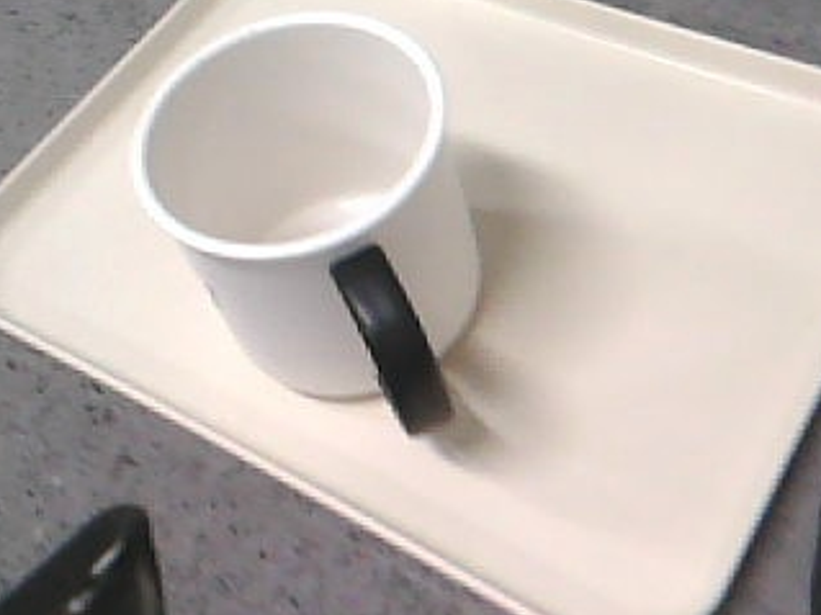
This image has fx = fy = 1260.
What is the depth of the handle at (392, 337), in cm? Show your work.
Real span ≈ 5.5 cm
Endpoints: (355, 254), (434, 428)
Span in the image = √((434 − 355)² + (428 − 254)²) = 191 px
Distance = focal length × real span ÷ span in the image = 1260 × 5.5 ÷ 191 = 36.3 cm
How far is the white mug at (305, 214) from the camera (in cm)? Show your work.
Real span ≈ 12.0 cm
Endpoints: (263, 21), (345, 395)
Span in the image = √((345 − 263)² + (395 − 21)²) = 383 px
Distance = focal length × real span ÷ span in the image = 1260 × 12.0 ÷ 383 = 39.5 cm
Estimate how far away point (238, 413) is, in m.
0.41
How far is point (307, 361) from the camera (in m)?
0.39
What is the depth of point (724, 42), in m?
0.46
